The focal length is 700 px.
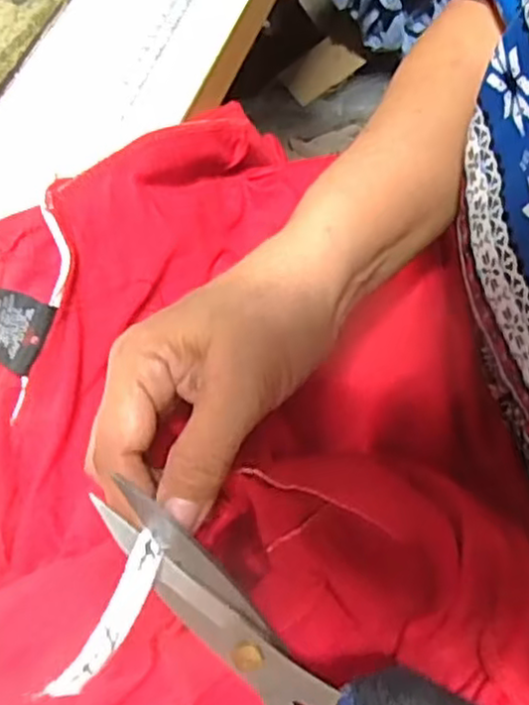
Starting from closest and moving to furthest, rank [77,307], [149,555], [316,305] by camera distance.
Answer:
[149,555]
[316,305]
[77,307]

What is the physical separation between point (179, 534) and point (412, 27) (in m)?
0.896

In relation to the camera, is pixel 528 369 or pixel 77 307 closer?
pixel 528 369

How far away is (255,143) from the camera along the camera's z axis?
482 mm

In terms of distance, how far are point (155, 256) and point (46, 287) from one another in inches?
2.25

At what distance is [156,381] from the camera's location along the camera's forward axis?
10.20 inches

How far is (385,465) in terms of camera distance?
28.7 cm

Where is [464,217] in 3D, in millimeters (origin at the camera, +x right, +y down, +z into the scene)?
(89, -60, 296)

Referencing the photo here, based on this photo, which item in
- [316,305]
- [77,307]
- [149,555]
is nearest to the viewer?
[149,555]

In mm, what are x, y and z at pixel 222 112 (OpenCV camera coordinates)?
(-27, -159, 443)

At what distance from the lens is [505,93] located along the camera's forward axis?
262 millimetres

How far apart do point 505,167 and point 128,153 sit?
0.206m

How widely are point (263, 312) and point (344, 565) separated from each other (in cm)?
11.4

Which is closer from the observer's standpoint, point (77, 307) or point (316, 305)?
point (316, 305)

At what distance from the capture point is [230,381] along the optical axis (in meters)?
0.246

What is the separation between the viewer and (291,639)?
350 mm

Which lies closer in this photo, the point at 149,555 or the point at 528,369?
the point at 149,555

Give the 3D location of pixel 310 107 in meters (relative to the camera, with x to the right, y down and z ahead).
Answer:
(0.075, -0.401, 1.083)

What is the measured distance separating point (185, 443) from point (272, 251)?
8.1 centimetres

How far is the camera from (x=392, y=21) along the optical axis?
2.987 feet

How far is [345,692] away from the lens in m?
0.244

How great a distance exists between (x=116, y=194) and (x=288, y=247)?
5.31 inches

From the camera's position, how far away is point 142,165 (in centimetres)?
37.5
